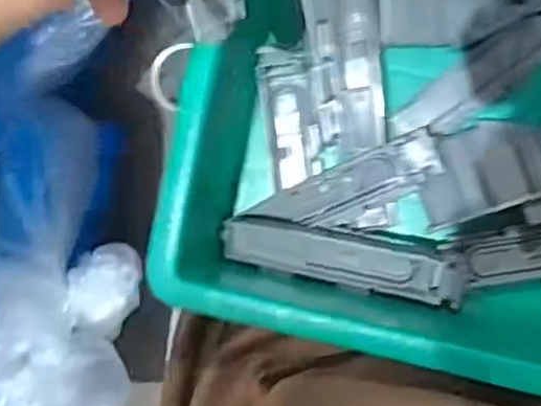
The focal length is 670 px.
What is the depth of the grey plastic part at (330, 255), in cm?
36.8
